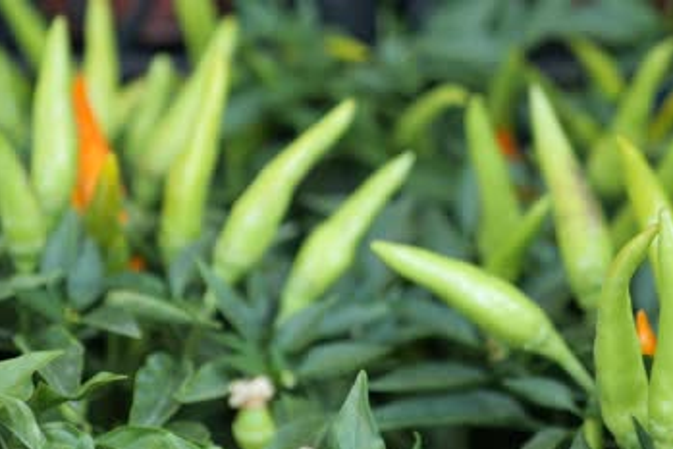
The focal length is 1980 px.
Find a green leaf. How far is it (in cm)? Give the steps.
Position in the image: (452, 411)
Opposite edges: (375, 413), (523, 409)
Apparent span = √((523 - 375)² + (413 - 409)²) = 148 px
Actual span ≈ 3.6 cm
Distance from the camera = focal length × actual span / apparent span = 1980 × 3.6 / 148 = 48.2 cm
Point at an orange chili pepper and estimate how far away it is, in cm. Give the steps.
Position in the image: (87, 147)
Opposite edges: (81, 76), (87, 207)
Apparent span = √((87 - 81)² + (207 - 76)²) = 131 px
Actual span ≈ 3.5 cm
Distance from the camera = focal length × actual span / apparent span = 1980 × 3.5 / 131 = 52.9 cm
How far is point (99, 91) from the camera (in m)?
0.583
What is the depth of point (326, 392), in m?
0.485
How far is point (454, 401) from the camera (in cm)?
47.9
